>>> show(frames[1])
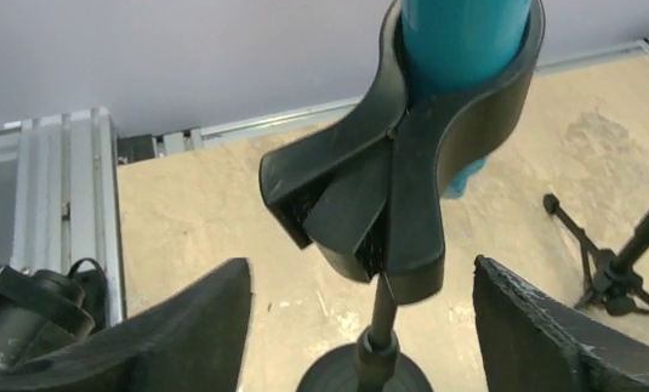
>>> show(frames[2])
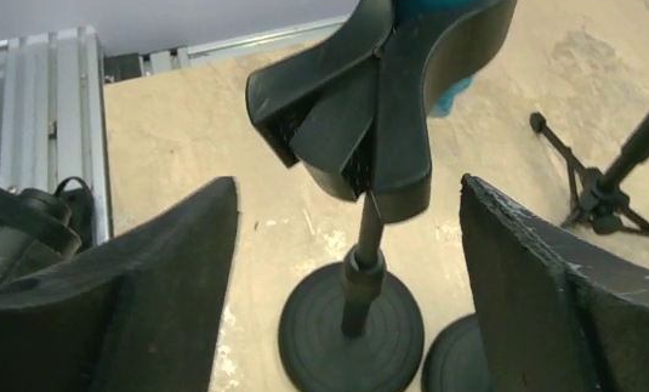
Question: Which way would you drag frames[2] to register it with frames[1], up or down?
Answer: Down

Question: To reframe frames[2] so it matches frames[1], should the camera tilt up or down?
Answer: Up

